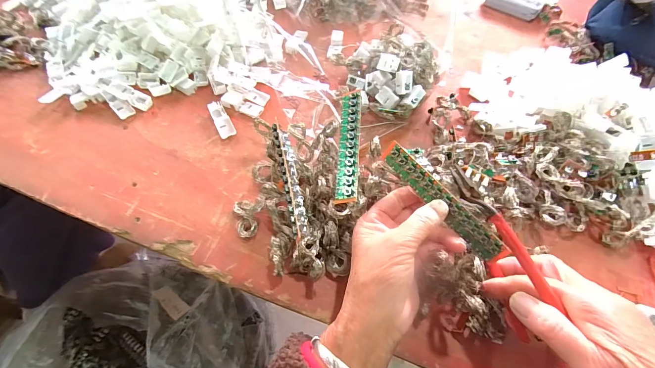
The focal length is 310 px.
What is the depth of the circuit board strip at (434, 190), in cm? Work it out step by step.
Endpoints: (390, 146), (497, 255)
Actual size ≈ 12.9 cm
Size in the image = √((497 - 390)² + (255 - 146)²) = 153 px
Distance = focal length · actual size / size in the image = 310 · 12.9 / 153 = 26.1 cm
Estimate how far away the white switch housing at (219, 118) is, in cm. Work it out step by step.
Endpoints: (213, 101), (229, 137)
Actual size ≈ 5.0 cm
Size in the image = √((229 - 213)² + (137 - 101)²) = 39 px
Distance = focal length · actual size / size in the image = 310 · 5.0 / 39 = 39.7 cm
